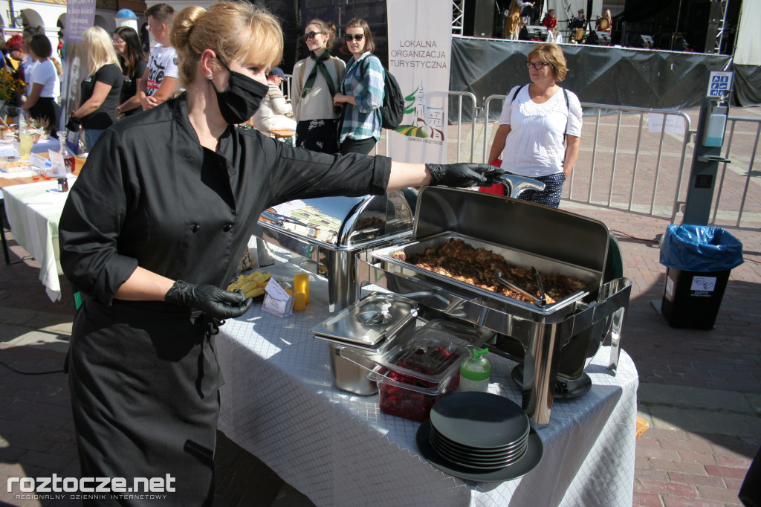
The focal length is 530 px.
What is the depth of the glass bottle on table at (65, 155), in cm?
402.3
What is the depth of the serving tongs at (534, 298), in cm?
176.3
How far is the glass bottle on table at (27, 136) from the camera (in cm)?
463.7
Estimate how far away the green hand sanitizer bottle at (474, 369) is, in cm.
172.5
